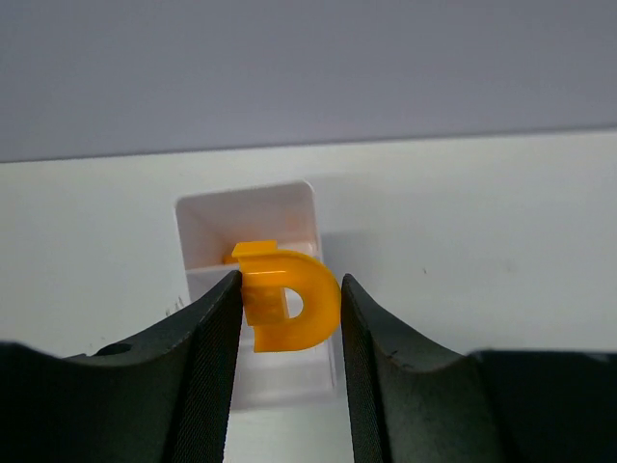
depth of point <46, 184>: 41.6 centimeters
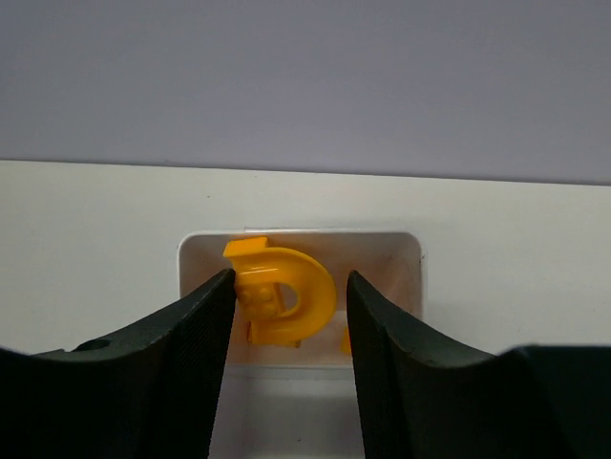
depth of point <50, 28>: 36.4 centimeters
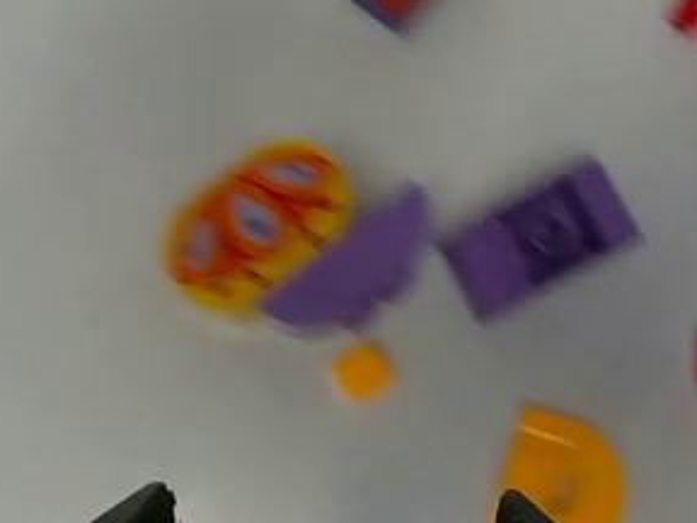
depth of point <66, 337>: 32.2 centimeters
